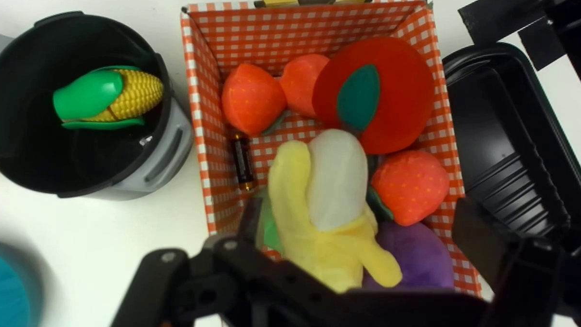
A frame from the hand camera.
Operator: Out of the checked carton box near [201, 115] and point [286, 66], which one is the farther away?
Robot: point [286, 66]
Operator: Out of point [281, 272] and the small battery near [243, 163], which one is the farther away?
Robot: the small battery near [243, 163]
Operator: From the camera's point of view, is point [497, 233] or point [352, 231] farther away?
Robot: point [352, 231]
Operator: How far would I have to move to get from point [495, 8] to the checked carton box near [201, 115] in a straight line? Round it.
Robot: ~37 cm
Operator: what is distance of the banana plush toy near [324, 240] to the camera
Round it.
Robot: ~20 cm
